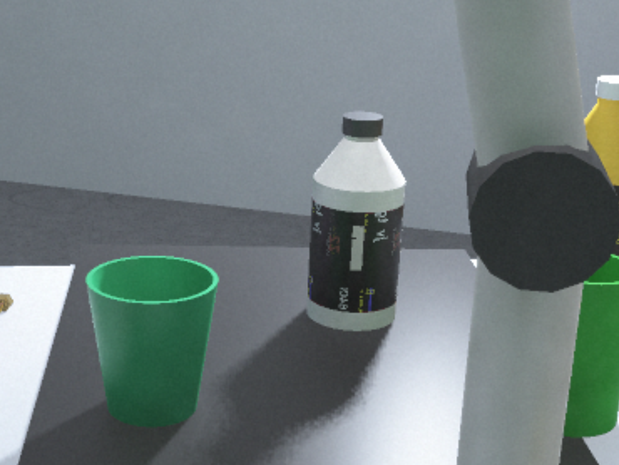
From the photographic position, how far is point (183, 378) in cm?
73.0

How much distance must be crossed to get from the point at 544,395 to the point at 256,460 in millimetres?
209

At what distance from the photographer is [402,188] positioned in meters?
0.882

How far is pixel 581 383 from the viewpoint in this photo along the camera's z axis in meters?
0.742

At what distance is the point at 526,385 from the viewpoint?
1.840ft

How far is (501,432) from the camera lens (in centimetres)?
57.1

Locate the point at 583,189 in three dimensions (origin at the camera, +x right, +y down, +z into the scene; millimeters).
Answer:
(118, -18, 517)

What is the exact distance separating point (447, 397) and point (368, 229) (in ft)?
0.472

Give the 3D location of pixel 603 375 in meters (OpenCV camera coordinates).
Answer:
(0.183, 0.089, 0.743)

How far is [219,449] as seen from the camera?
0.715m

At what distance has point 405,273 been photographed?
1022mm

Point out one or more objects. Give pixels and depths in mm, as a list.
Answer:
- bottle [355, 231]: 872 mm
- cup [151, 335]: 706 mm

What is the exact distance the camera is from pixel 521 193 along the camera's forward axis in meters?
0.521
